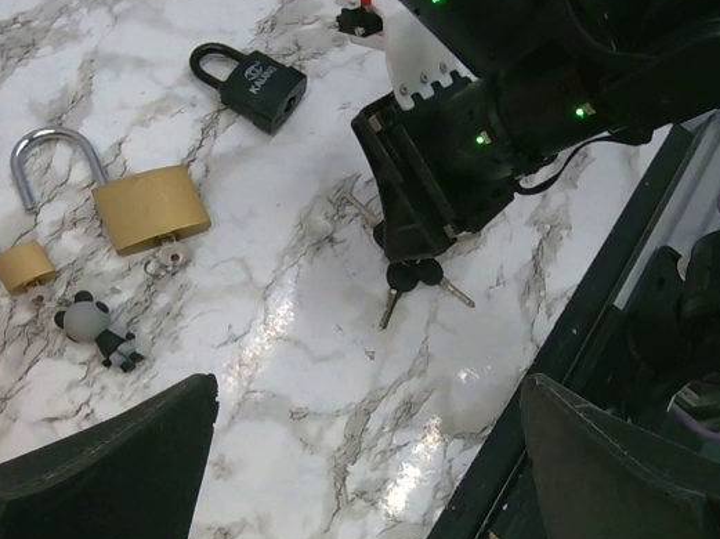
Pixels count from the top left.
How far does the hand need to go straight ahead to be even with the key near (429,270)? Around 224 millimeters forward.
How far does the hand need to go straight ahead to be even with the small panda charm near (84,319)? Around 135 millimeters forward.
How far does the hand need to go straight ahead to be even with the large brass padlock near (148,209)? Around 217 millimeters forward.
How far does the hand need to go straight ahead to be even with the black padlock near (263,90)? Around 324 millimeters forward.
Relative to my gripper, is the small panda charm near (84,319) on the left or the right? Looks like left.
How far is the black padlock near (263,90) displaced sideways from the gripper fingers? Roughly 93 millimeters to the left for the black padlock near (263,90).
